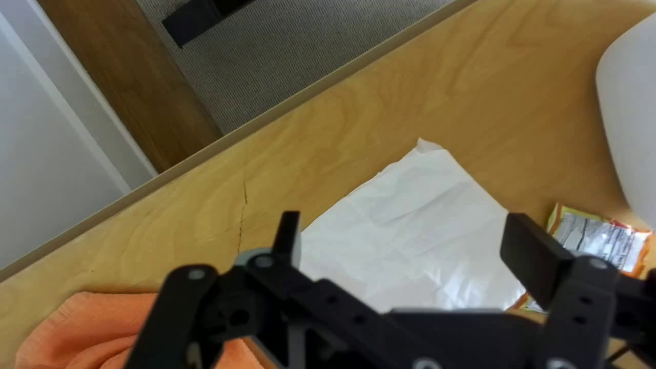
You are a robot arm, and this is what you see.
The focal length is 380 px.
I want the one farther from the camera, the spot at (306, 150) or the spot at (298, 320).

The spot at (306, 150).

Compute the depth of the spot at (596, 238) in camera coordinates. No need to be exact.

38 cm.

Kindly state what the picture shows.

The picture shows a black gripper over a wooden tabletop with a wrinkled white sheet, an orange cloth and some shiny packaging.

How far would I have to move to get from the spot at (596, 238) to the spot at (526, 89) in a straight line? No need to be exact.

17 cm.

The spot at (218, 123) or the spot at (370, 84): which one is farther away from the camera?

The spot at (218, 123).

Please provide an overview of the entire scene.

A black gripper is seen above a light wooden surface holding a creased white sheet, an orange cloth and shiny, colourful packaging. A smooth white object is partly visible at the right edge. Beyond the surface, there are a grey textured area, a brown wooden strip and a pale panel.

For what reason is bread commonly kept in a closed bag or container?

Bread is commonly kept in a closed bag or container to prevent it from drying out.

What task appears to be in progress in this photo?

A black gripper appears to be positioned to handle items on a wooden surface, although the exact task is unclear.

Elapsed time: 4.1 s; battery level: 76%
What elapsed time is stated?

4.1 s

